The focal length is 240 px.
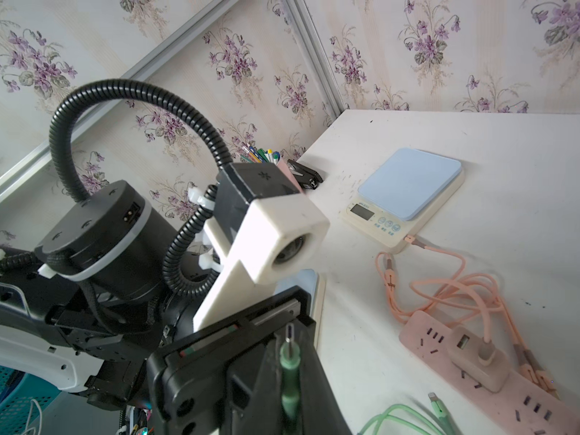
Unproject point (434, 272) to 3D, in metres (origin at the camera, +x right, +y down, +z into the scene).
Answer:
(0.199, 0.070, 0.337)

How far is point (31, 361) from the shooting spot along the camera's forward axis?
29.1 cm

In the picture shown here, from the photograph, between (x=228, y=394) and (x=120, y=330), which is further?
(x=120, y=330)

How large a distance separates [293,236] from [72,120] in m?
0.12

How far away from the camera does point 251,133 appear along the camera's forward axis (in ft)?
2.32

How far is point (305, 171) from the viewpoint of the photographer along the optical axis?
0.61 meters

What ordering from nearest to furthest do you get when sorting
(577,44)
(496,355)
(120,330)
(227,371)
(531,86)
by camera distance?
1. (227,371)
2. (120,330)
3. (496,355)
4. (577,44)
5. (531,86)

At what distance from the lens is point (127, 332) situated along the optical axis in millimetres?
178

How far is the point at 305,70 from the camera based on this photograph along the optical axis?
72.6 centimetres

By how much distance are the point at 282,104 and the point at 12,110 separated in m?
0.59

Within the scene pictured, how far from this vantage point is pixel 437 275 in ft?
1.09

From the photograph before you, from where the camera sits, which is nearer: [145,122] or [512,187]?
[512,187]

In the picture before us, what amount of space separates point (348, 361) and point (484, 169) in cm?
34.8

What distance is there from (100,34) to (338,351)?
0.70 meters

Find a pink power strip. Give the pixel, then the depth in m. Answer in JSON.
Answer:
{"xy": [511, 397], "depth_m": 0.217}

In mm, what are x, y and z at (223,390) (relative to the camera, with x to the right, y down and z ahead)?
(-31, 75, 113)

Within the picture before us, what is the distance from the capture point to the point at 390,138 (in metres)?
0.56

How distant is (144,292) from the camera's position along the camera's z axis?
0.513ft
